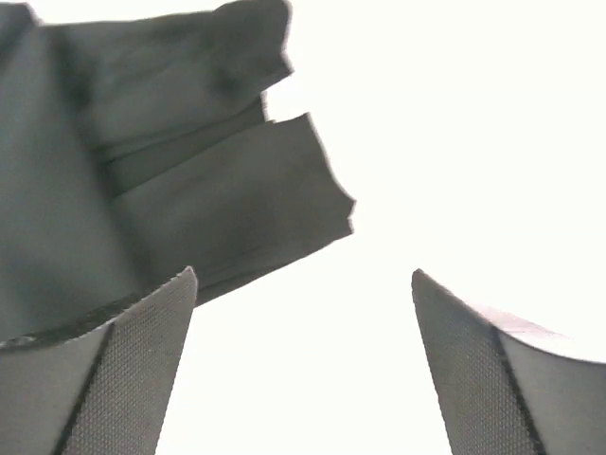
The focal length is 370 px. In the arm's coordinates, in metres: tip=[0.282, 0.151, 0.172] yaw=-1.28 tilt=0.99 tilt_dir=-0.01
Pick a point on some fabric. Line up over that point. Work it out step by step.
Fabric: at (146, 166)
Where the gripper would land: (225, 259)
Error right in the picture ≈ -0.058 m
Error up in the picture ≈ 0.070 m
Picture right, in the arm's axes = (cos(yaw), sin(yaw)) = (cos(-1.28), sin(-1.28)) = (0.287, -0.958)
Picture up, in the arm's axes = (-sin(yaw), cos(yaw)) = (0.958, 0.287)
Move = error right × picture right + error up × picture up = -0.058 × (0.287, -0.958) + 0.070 × (0.958, 0.287) = (0.050, 0.076) m
Goal = tip + move = (0.282, 0.151) + (0.050, 0.076) = (0.332, 0.227) m
Length of the move = √(0.050² + 0.076²) = 0.091 m
Lined up before the move (within 0.02 m)? 0.091 ≥ 0.02, so no
